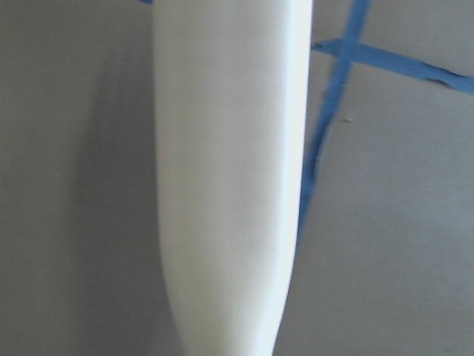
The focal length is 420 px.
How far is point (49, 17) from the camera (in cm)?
21.8
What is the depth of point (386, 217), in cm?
23.6
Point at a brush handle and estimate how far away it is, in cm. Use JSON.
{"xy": [231, 57], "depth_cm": 11.5}
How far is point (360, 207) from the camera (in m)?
0.235
